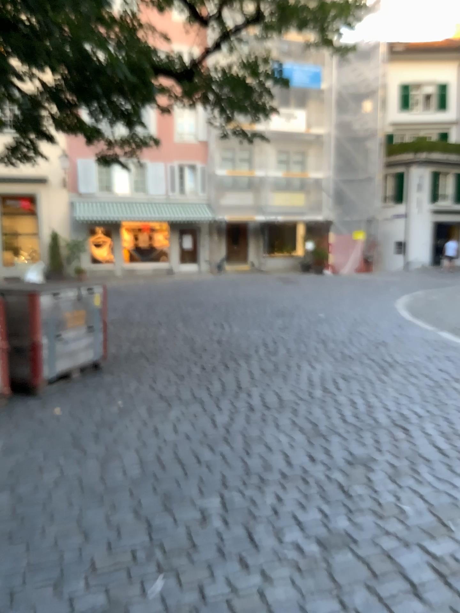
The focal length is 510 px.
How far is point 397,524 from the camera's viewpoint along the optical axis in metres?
2.57

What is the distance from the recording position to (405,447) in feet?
11.7

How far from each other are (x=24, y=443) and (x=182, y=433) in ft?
3.72

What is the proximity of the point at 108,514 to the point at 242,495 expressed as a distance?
0.74 metres

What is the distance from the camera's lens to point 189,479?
3.12 m

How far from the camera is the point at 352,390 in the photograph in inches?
196

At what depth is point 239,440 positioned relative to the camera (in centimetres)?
375

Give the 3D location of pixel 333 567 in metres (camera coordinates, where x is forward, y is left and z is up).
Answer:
(2.22, -0.45, -1.16)

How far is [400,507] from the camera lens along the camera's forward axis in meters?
2.73

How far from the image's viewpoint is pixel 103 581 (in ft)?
7.05

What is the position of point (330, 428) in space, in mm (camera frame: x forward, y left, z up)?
(3965, -784, -995)

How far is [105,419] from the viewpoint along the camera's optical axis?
165 inches

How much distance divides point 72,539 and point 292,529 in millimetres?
1070

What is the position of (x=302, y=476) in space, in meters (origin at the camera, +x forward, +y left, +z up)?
(3.13, -0.44, -1.08)

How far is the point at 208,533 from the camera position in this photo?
250 centimetres
